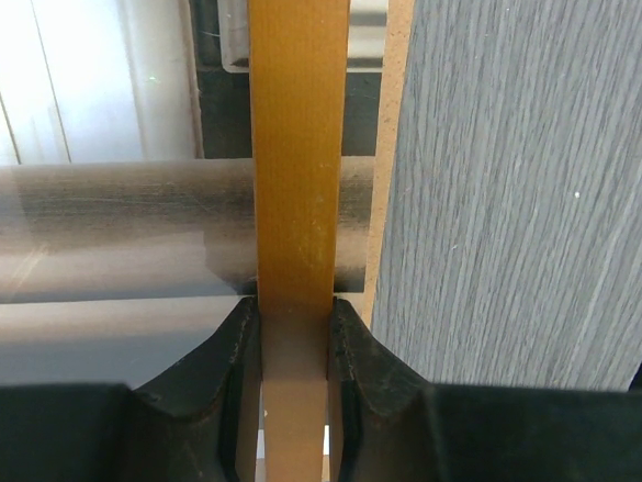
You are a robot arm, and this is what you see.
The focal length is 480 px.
How do pixel [481, 188] and pixel [74, 73] compare, which is closer to the camera? Reply in plain English.
That would be pixel [74, 73].
Please report the distance between the lens and pixel [559, 175]. [cm] Reply in plain English.
It's about 14.3 cm away.
the depth at pixel [89, 109]? [cm] Reply in plain English.
11.4 cm or so.
What distance separates pixel [89, 109] from pixel [166, 126]? [cm] Reply in plain English.
My estimate is 1.9 cm.
how far away is pixel [180, 78] from pixel [481, 188]
[cm] Reply in plain English.
I get 8.9 cm.
From where this photo was taken, how far away is pixel [166, 126]? [cm] Reply in plain English.
Somewhere near 11.9 cm.
the depth at pixel [180, 78]? [cm] Reply in plain English.
Depth: 11.3 cm.
distance camera pixel [634, 78]
[cm] Reply in plain English.
13.1 cm, roughly.
